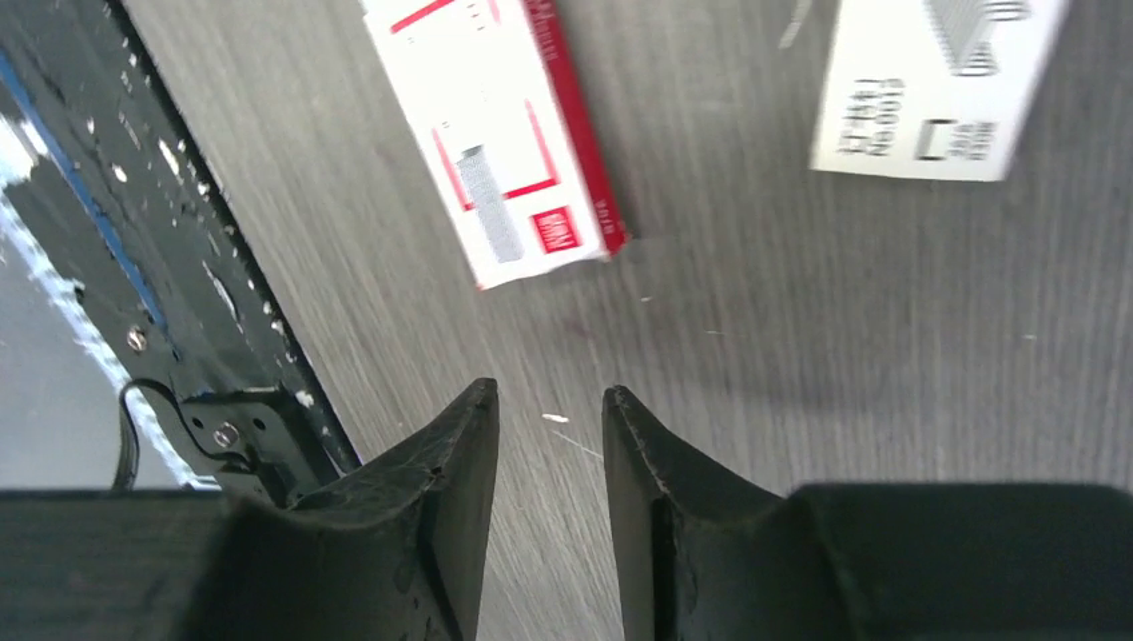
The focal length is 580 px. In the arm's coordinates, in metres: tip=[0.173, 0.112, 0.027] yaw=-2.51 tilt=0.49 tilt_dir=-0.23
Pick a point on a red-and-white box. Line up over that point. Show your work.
Red-and-white box: pixel (473, 54)
Spot straight below the gripper: (575, 352)
Gap right in the image ≈ -0.017 m
Gap up in the image ≈ 0.080 m
Image right, in the arm's axes = (cos(yaw), sin(yaw)) = (cos(-2.51), sin(-2.51)) = (-0.807, -0.590)
Image up, in the arm's axes = (-sin(yaw), cos(yaw)) = (0.590, -0.807)
Move = gap right · image right + gap up · image up = -0.017 · (-0.807, -0.590) + 0.080 · (0.590, -0.807) = (0.061, -0.055) m
Goal = tip + move = (0.173, 0.112) + (0.061, -0.055) = (0.234, 0.057) m
Length of the move = √(0.061² + (-0.055)²) = 0.082 m
Lined up before moving (within 0.02 m)? 0.082 ≥ 0.02, so no
